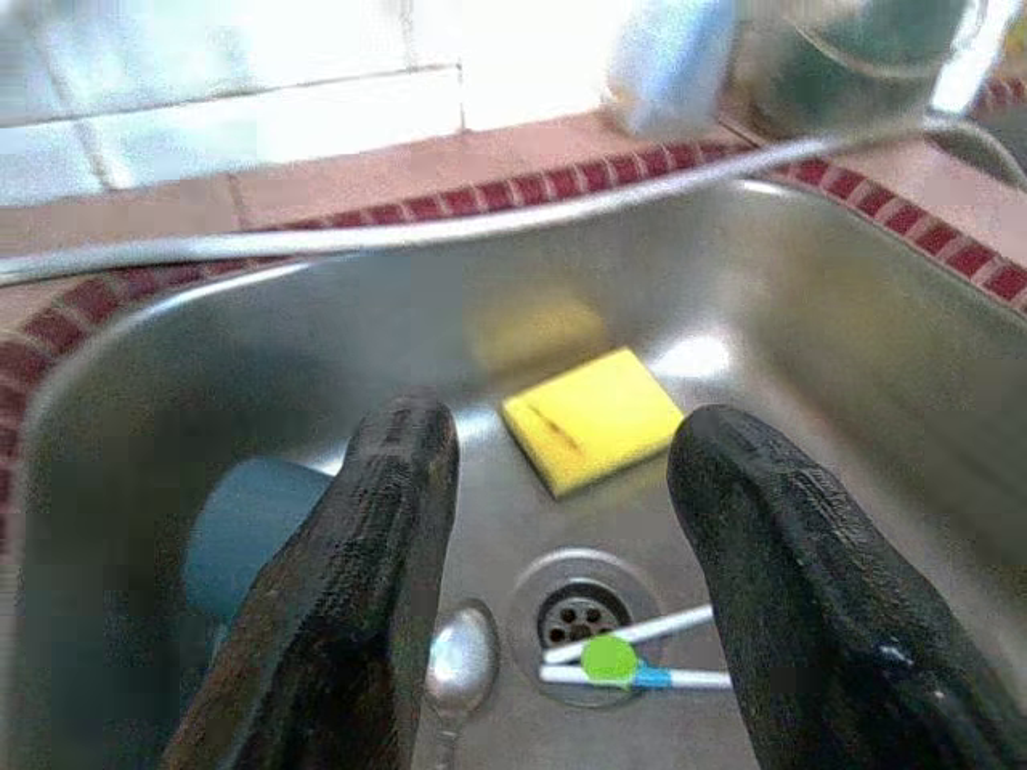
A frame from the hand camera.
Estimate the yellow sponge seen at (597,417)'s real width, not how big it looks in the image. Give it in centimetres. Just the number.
6.8
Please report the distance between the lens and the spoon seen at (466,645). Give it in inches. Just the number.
12.5
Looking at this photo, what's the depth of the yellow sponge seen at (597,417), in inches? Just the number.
15.6
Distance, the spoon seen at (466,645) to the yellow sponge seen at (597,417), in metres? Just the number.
0.153
